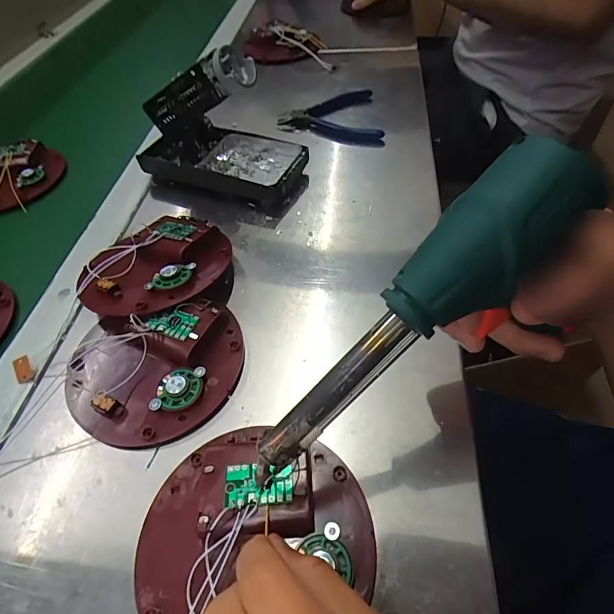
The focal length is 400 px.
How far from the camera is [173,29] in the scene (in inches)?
41.73

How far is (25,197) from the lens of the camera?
0.435m

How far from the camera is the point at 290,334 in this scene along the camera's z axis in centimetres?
29.7

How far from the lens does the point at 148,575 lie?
0.204m

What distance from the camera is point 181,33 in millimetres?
1060

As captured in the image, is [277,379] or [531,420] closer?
[277,379]

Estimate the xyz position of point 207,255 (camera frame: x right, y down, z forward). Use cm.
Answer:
(-7.9, -4.1, 32.0)

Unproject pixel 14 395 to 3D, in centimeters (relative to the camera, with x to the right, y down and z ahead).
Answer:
(-20.5, 6.2, 28.1)

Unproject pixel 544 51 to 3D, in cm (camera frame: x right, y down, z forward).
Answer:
(37.4, -40.4, 63.4)

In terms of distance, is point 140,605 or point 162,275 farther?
point 162,275

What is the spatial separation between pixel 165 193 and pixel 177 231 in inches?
5.46

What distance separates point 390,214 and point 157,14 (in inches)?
40.66

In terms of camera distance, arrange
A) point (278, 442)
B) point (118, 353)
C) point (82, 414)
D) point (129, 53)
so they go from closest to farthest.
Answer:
point (278, 442), point (82, 414), point (118, 353), point (129, 53)

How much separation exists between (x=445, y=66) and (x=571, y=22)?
0.989 feet

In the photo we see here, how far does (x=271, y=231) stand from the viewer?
0.369 metres

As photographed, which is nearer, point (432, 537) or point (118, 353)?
point (118, 353)

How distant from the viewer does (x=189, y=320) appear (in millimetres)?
282

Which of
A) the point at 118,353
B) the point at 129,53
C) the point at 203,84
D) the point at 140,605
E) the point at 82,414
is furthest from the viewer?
the point at 129,53

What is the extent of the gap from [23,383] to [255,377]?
0.548ft

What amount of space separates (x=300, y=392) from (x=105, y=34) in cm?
128.7

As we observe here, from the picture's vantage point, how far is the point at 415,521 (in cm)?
45.3

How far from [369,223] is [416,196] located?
0.056 meters

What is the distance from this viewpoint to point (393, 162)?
1.413 ft
